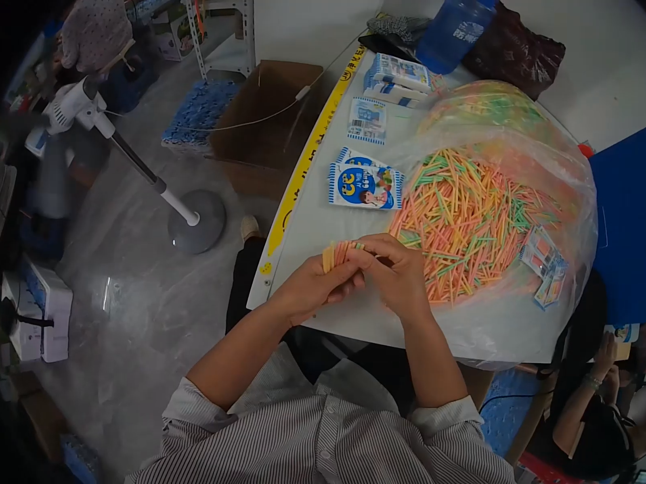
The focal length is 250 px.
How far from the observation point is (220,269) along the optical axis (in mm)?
942

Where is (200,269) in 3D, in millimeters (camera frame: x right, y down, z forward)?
(-507, 106, 928)

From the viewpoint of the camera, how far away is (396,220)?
0.347 meters

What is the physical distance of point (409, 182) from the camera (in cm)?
35.3

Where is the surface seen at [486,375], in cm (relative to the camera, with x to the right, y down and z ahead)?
(55.1, 46.3, 62.2)

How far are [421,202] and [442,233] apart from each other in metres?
0.058

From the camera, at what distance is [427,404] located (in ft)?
0.885

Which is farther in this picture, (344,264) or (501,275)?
(501,275)

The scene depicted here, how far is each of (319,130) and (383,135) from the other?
11.0cm

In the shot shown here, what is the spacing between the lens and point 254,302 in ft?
0.996

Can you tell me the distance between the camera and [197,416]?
20.3 centimetres

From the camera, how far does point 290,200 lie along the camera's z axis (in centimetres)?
34.3

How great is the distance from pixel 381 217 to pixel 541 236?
0.386 m

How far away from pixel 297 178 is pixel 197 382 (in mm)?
308

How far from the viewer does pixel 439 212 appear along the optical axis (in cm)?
35.7

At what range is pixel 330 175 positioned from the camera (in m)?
0.346

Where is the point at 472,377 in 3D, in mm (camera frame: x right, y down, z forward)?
(500, 463, 636)

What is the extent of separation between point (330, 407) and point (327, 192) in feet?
1.000

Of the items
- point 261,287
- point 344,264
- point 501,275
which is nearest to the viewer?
point 344,264

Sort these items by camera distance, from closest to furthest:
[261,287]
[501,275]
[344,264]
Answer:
[344,264] → [261,287] → [501,275]

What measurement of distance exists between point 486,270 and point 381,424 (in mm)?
288

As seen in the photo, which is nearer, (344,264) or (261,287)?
(344,264)
